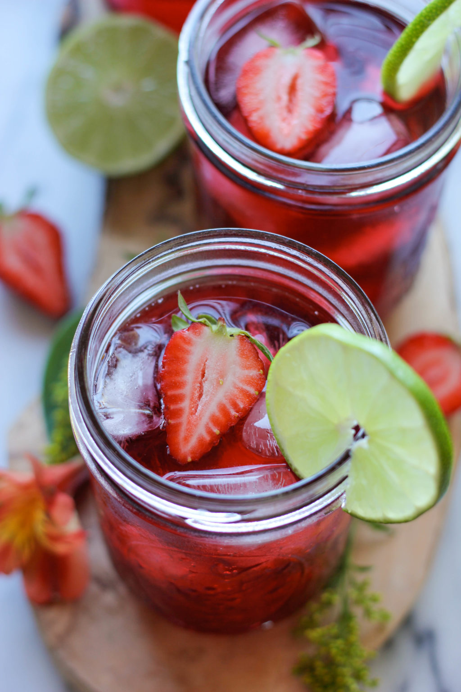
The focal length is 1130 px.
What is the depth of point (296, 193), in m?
0.31
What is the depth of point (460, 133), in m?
0.32
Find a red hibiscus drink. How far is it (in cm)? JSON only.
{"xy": [208, 425], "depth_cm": 28.4}
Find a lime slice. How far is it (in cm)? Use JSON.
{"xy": [368, 401], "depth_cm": 25.5}
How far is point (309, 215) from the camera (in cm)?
31.8
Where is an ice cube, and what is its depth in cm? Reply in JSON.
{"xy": [236, 479], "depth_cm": 27.7}
